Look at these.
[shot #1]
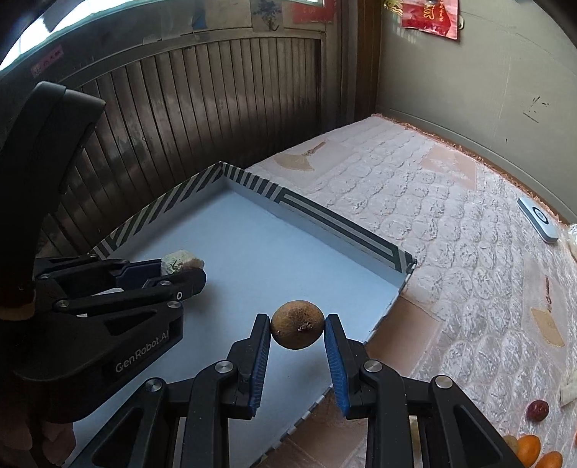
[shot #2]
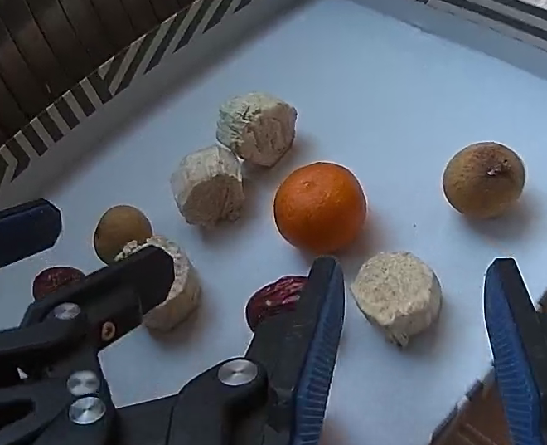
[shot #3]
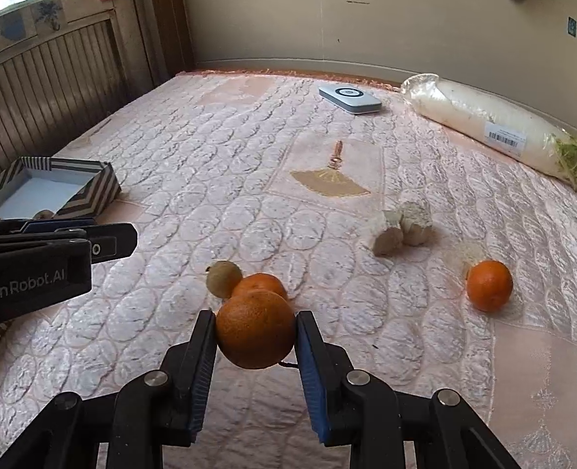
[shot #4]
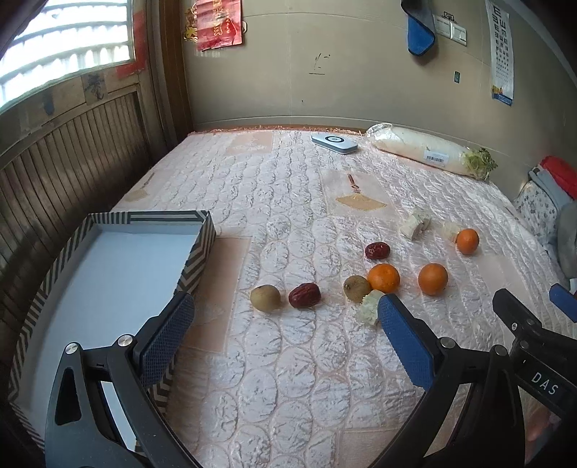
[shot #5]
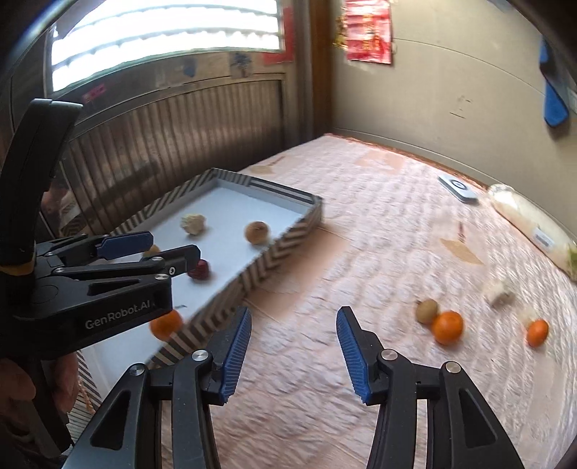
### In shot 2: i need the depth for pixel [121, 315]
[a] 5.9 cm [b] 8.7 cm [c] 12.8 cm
c

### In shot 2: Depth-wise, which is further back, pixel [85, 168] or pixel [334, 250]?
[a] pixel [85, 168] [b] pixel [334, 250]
a

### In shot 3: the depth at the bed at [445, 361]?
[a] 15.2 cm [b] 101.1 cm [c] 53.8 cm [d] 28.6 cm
a

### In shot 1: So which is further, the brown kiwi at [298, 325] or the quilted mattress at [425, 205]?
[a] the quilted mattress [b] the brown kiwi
a

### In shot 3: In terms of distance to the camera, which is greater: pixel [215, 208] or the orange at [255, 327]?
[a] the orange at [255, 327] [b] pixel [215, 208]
b

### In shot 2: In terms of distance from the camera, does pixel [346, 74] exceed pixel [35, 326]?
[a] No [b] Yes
b

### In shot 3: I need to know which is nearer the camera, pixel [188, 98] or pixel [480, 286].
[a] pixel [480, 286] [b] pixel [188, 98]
a

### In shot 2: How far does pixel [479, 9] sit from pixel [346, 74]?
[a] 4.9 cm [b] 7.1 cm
b

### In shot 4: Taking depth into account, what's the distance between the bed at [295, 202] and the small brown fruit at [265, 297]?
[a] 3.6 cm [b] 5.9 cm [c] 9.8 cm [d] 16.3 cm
d

